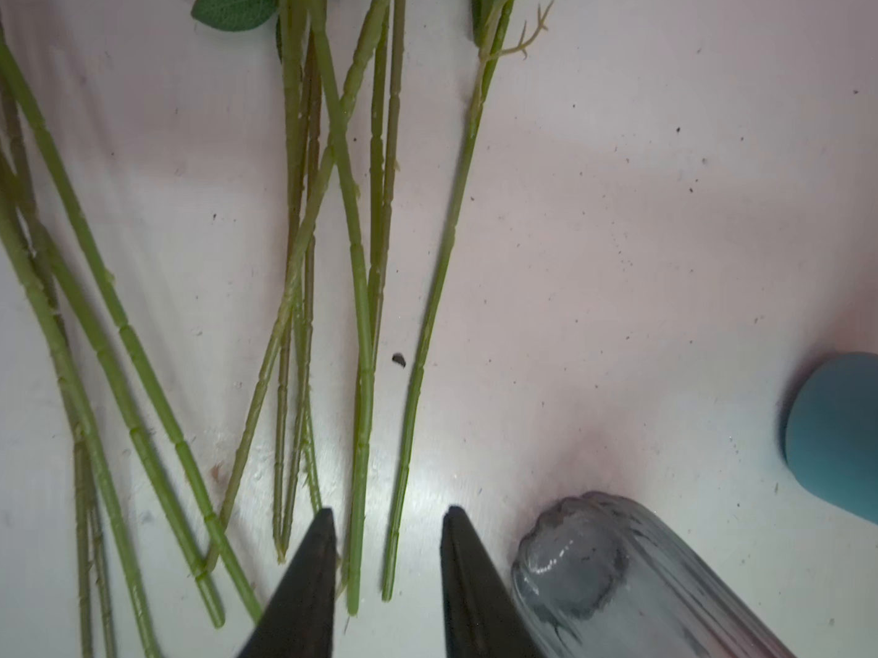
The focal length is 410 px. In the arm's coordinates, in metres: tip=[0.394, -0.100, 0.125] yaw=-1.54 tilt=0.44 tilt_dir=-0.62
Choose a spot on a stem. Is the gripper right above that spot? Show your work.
Stem: pixel (494, 37)
Going straight down, the gripper lands at: (321, 384)
Offset right in the image ≈ 0.081 m
Offset up in the image ≈ 0.151 m
Image right, in the arm's axes = (cos(yaw), sin(yaw)) = (cos(-1.54), sin(-1.54)) = (0.031, -1.000)
Image up, in the arm's axes = (-sin(yaw), cos(yaw)) = (1.000, 0.031)
Move = offset right × image right + offset up × image up = 0.081 × (0.031, -1.000) + 0.151 × (1.000, 0.031) = (0.154, -0.076) m
Goal = tip + move = (0.394, -0.100) + (0.154, -0.076) = (0.548, -0.176) m
Length of the move = √(0.154² + (-0.076)²) = 0.172 m
Lined up (within 0.02 m)? 0.172 ≥ 0.02, so no
